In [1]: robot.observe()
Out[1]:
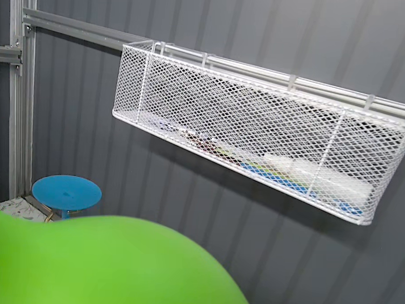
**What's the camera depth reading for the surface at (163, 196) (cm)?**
62.8

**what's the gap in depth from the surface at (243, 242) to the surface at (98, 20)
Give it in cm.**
9.2

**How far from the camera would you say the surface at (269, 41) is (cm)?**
49.5

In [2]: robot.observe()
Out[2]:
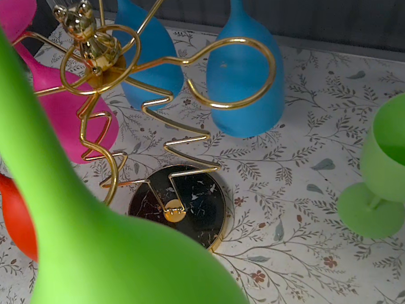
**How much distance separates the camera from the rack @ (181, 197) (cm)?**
46.1

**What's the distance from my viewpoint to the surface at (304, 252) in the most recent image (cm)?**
41.5

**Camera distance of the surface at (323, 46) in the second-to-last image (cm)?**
46.4

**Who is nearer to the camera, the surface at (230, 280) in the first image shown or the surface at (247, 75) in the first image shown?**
surface at (230, 280) in the first image shown

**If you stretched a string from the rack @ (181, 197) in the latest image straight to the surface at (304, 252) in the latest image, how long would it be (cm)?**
18.5

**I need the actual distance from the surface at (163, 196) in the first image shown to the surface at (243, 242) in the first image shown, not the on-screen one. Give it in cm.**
18.5

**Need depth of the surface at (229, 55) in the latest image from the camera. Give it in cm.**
29.2

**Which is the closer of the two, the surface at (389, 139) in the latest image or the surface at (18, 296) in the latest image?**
surface at (389, 139) in the latest image

